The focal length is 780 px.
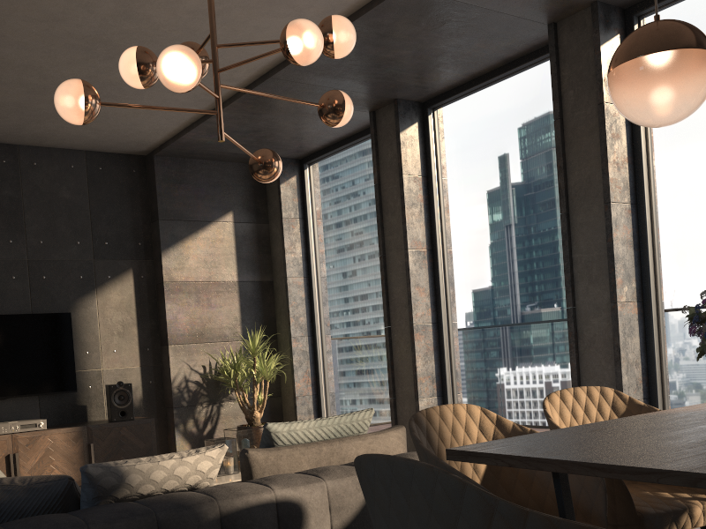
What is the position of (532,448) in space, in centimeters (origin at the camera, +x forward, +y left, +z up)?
(184, -43, -44)

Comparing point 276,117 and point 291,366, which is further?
point 291,366

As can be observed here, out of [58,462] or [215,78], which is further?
[58,462]

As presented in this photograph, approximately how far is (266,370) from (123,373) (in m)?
1.36

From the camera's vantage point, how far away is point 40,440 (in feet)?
20.6

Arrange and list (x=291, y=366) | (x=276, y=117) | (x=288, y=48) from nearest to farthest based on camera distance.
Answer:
(x=288, y=48) → (x=276, y=117) → (x=291, y=366)

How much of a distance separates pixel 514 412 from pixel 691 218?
1911mm

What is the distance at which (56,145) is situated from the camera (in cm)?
719

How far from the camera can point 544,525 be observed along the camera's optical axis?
1269 millimetres

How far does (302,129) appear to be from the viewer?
7.08 meters

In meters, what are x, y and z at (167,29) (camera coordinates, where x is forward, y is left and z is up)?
(4.94, 1.13, 1.41)

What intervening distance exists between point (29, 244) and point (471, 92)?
402 centimetres

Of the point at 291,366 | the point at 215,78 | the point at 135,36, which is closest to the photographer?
the point at 215,78

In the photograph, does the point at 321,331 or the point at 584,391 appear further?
the point at 321,331

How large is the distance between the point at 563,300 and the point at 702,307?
3.36m

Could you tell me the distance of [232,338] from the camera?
7.77 meters

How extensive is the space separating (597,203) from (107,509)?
3.58 meters

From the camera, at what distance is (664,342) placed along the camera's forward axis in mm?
4755

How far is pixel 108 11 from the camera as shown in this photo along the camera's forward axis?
4.65 meters

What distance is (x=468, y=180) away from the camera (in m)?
6.18

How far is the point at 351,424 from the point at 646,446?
1616 millimetres

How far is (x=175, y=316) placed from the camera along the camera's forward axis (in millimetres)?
7452

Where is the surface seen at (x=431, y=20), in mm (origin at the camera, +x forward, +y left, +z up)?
(4995, -481, 1474)
